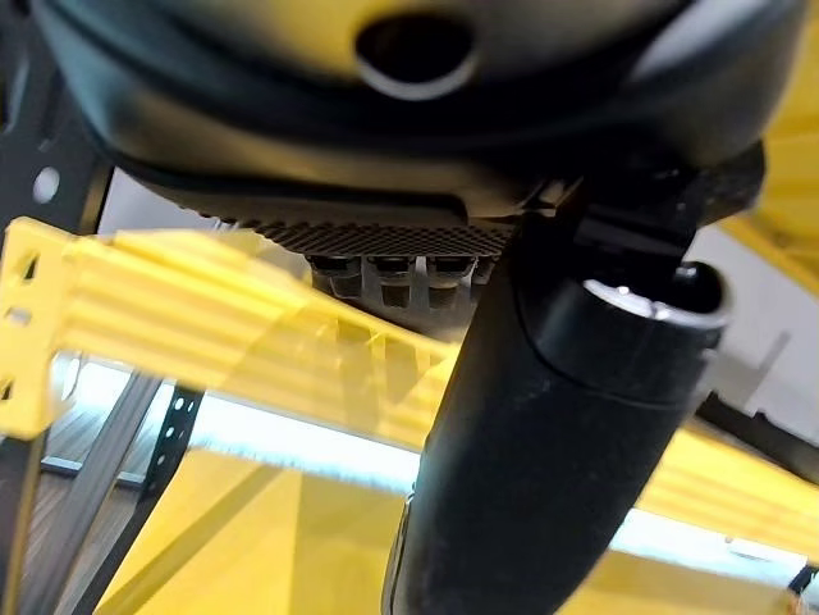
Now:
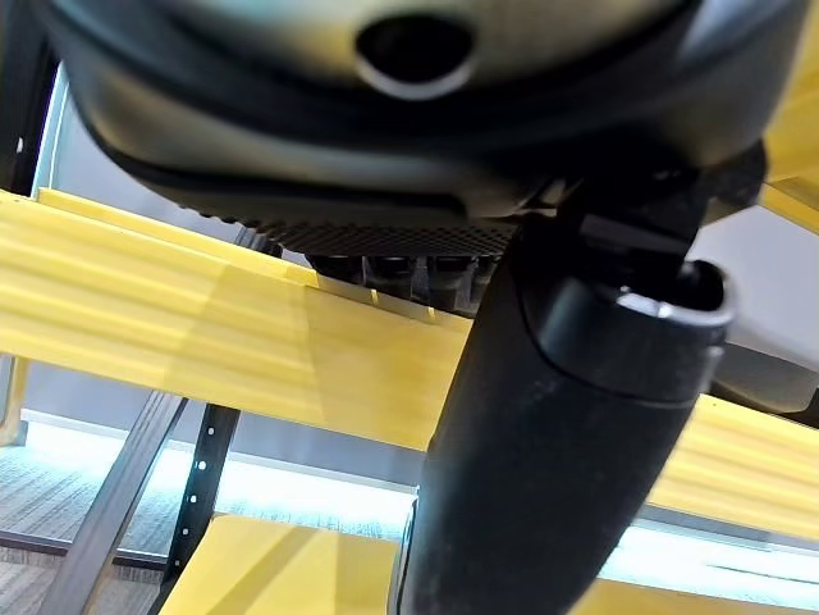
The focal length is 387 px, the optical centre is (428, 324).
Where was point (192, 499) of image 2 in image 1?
[170, 430]
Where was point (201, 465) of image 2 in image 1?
[179, 402]
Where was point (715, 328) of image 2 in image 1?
on the gripper
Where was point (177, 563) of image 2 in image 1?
[151, 486]
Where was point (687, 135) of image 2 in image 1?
on the gripper
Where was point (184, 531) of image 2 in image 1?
[160, 459]
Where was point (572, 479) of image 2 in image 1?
on the gripper
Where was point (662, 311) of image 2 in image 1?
on the gripper
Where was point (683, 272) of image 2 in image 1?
on the gripper
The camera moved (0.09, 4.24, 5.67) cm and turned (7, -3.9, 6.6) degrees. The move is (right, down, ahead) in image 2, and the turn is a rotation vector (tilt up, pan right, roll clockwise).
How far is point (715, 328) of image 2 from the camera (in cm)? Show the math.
In image 1: it moves with the camera, so can't triangulate
Depth by eye: about 5.8 cm
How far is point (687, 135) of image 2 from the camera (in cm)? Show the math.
In image 1: it moves with the camera, so can't triangulate
Depth by eye: about 5.3 cm
